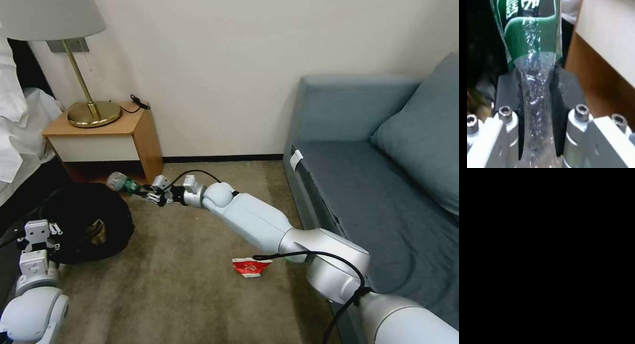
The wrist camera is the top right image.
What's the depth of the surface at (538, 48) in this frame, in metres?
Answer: approximately 0.113 metres
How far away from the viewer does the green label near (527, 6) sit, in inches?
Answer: approximately 4.3 inches
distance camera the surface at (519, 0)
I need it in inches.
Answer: approximately 4.3 inches
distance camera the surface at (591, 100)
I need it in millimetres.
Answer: approximately 783 millimetres
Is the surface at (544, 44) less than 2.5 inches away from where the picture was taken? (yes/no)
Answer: no
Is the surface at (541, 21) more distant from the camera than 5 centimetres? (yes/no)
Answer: yes
